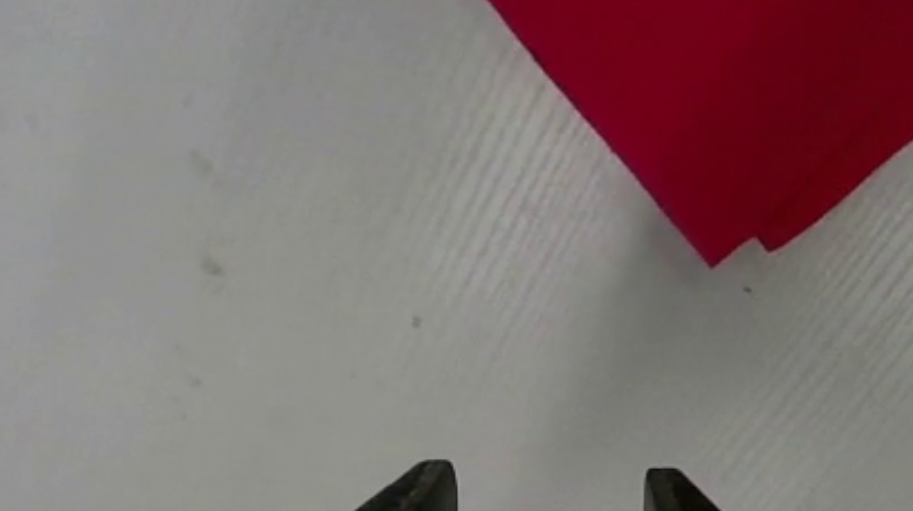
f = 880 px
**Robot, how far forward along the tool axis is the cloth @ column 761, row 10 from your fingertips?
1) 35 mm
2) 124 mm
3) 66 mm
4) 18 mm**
2

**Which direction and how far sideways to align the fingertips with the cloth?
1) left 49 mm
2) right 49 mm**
2

